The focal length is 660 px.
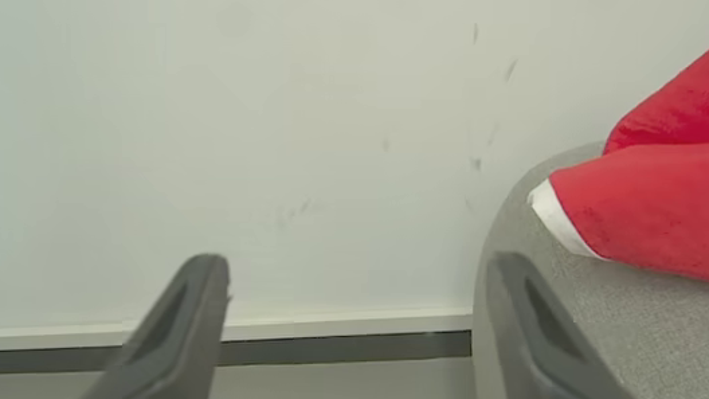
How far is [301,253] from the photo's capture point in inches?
28.07

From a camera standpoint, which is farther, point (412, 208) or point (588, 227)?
point (412, 208)

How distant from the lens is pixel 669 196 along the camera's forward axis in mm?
310

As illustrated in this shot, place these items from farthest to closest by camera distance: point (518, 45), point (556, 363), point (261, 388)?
point (261, 388), point (518, 45), point (556, 363)

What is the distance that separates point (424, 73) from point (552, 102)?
0.12 m

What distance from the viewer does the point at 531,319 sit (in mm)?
94

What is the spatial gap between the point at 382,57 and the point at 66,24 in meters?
0.29

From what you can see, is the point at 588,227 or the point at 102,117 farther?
the point at 102,117

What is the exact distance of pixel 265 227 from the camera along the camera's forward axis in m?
0.70

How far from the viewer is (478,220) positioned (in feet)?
2.22

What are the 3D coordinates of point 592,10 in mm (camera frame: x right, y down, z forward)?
(210, -166, 583)

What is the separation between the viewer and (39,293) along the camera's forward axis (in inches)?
29.95

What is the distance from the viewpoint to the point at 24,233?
28.62 inches

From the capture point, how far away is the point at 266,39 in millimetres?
615

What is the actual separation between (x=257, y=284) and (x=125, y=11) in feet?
1.00

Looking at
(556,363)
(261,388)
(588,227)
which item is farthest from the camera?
(261,388)

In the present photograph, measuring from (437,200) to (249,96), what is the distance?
21.2cm

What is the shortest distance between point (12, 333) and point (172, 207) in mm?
279

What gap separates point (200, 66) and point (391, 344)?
365mm

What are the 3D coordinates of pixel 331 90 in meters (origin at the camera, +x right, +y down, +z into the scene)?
(-0.021, -0.102, 0.632)

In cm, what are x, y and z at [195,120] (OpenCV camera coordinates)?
(-15.3, -7.6, 65.5)

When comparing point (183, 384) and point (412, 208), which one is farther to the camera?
point (412, 208)

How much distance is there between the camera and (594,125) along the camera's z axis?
2.051ft
